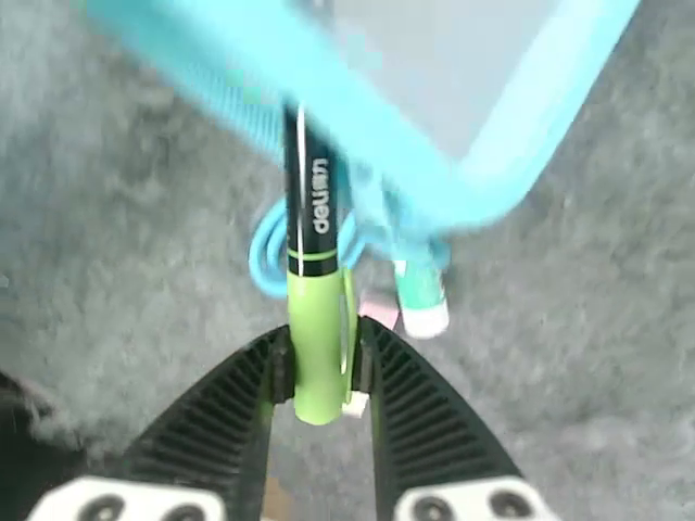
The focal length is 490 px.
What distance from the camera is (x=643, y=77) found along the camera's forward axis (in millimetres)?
189

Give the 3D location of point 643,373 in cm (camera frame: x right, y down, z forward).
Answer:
(14.2, 5.6, 24.4)

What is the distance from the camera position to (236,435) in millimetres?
92

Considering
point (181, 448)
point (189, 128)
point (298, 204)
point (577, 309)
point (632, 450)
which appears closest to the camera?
point (181, 448)

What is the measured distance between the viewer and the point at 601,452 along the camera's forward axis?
0.26m

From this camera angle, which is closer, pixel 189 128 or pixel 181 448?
pixel 181 448

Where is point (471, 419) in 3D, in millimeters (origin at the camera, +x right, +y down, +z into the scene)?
(23, 31, 96)

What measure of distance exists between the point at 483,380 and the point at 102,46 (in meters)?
0.22

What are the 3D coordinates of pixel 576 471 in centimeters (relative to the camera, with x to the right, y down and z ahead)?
(12.0, 11.5, 26.9)

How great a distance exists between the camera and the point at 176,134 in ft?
0.65

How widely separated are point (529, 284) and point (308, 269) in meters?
0.14

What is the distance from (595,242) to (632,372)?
7.6cm

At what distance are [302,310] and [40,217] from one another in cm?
15.9

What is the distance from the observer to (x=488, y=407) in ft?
0.83

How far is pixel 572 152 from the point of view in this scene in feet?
0.66

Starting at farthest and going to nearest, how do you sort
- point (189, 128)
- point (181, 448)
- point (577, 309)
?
point (577, 309)
point (189, 128)
point (181, 448)

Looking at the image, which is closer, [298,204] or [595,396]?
[298,204]

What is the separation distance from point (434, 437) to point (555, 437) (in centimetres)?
19.9

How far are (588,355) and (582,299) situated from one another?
32 mm

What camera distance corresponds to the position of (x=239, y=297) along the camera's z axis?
0.23 m

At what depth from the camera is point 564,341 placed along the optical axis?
23.7cm

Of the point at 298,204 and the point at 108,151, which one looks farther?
the point at 108,151

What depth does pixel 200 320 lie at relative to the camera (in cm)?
23.4
